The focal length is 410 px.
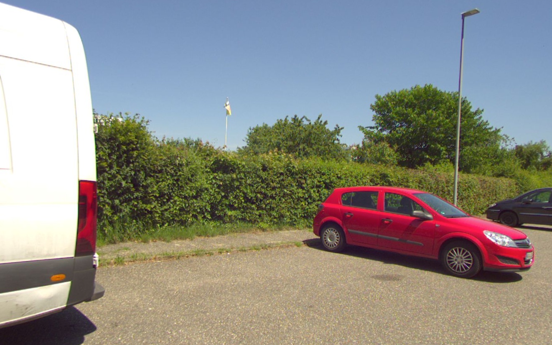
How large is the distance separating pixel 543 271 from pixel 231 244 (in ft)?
19.6

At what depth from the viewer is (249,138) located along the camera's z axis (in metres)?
46.8

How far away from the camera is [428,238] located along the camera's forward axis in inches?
309

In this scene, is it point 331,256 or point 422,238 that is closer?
point 422,238

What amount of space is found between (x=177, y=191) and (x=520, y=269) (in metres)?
6.57

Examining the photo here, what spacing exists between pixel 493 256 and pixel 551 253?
5.15 metres

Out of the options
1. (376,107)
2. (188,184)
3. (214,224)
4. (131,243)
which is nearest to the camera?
(131,243)

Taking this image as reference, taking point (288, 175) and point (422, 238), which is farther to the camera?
point (288, 175)

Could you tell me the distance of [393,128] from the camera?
118 ft

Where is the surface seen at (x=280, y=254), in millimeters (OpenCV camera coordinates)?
(69, 1583, 8310)

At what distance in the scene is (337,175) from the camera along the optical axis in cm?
1327

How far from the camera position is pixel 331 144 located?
30503 millimetres

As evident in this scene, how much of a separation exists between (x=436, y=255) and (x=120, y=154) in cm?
624

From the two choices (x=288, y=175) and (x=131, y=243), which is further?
(x=288, y=175)

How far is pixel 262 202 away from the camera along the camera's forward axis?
11.1 m

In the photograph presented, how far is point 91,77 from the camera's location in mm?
3286

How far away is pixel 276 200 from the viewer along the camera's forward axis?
1147 centimetres

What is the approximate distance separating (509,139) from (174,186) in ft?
152

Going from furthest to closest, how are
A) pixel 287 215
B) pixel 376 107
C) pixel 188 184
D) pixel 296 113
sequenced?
pixel 376 107 → pixel 296 113 → pixel 287 215 → pixel 188 184

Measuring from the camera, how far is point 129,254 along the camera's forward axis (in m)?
6.74

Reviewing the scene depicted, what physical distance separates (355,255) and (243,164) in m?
3.53

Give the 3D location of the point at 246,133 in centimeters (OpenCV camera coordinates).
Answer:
(-344, -425, 4751)

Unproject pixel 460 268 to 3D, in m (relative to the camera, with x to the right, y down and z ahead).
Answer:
(3.17, 1.61, 7.48)
